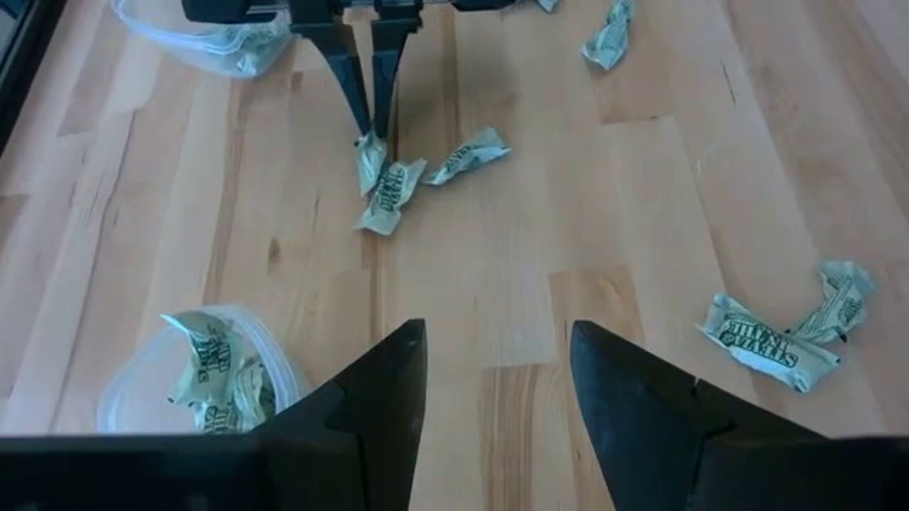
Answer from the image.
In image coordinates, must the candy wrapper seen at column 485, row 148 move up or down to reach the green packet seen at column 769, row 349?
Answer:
Down
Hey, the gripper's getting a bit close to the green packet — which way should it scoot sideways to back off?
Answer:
Left
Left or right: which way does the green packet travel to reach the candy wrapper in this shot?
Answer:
Left
